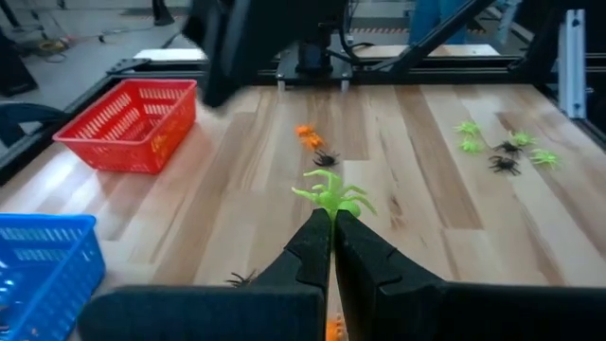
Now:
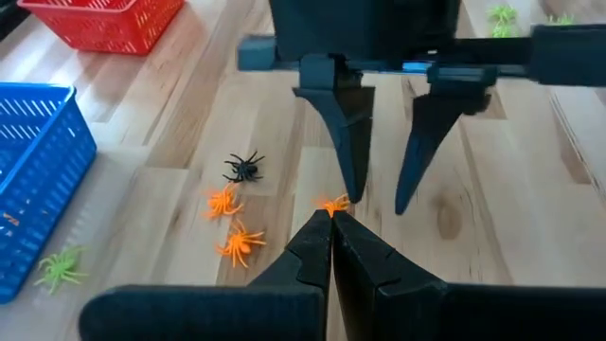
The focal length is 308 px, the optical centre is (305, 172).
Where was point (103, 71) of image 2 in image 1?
[119, 188]
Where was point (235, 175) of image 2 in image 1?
hidden
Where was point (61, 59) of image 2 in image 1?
[82, 178]
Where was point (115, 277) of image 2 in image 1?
out of view
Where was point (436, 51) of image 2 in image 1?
moved
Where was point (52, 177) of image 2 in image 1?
[63, 305]
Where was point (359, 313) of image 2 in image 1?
on the gripper
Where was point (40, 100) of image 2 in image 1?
[62, 229]
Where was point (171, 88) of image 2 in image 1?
[179, 205]
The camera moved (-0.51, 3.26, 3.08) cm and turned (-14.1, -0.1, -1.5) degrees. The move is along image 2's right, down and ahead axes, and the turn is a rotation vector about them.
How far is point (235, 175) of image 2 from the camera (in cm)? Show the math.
Match in image 1: hidden, so can't triangulate
Depth by eye ≈ 24.1 cm
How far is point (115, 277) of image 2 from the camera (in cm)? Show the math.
Match in image 1: out of view, so can't triangulate
Depth by eye ≈ 19.9 cm
